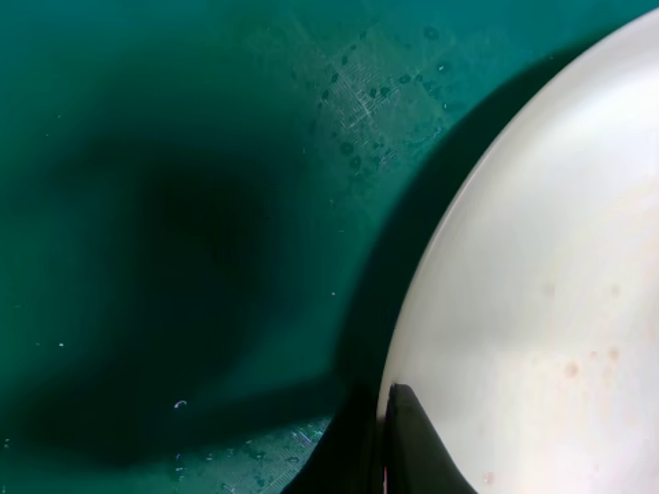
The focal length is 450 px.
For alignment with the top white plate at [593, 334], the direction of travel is right.
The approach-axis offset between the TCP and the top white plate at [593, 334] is 0.9 inches.
